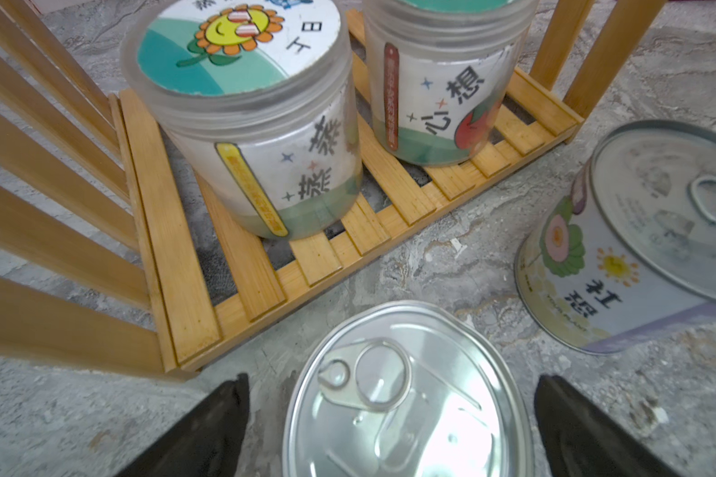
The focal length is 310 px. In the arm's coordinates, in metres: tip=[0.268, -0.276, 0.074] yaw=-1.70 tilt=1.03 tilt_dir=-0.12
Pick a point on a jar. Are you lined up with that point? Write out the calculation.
Jar: pixel (237, 59)
Going straight down, the gripper lands at: (392, 388)
Error right in the image ≈ -0.053 m
Error up in the image ≈ 0.089 m
Image right, in the arm's axes = (cos(yaw), sin(yaw)) = (cos(-1.70), sin(-1.70)) = (-0.129, -0.992)
Image up, in the arm's axes = (-sin(yaw), cos(yaw)) = (0.992, -0.129)
Move = error right × image right + error up × image up = -0.053 × (-0.129, -0.992) + 0.089 × (0.992, -0.129) = (0.095, 0.041) m
Target = tip + move = (0.268, -0.276) + (0.095, 0.041) = (0.363, -0.235) m
Distance to move = √(0.095² + 0.041²) = 0.103 m
Lined up (within 0.02 m)? 0.103 ≥ 0.02, so no
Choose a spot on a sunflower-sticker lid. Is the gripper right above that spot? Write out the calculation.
Sunflower-sticker lid: pixel (243, 33)
Going straight down, the gripper lands at: (392, 388)
Error right in the image ≈ -0.055 m
Error up in the image ≈ 0.104 m
Image right, in the arm's axes = (cos(yaw), sin(yaw)) = (cos(-1.70), sin(-1.70)) = (-0.129, -0.992)
Image up, in the arm's axes = (-sin(yaw), cos(yaw)) = (0.992, -0.129)
Move = error right × image right + error up × image up = -0.055 × (-0.129, -0.992) + 0.104 × (0.992, -0.129) = (0.110, 0.041) m
Target = tip + move = (0.268, -0.276) + (0.110, 0.041) = (0.378, -0.235) m
Distance to move = √(0.110² + 0.041²) = 0.117 m
Lined up (within 0.02 m)? 0.117 ≥ 0.02, so no
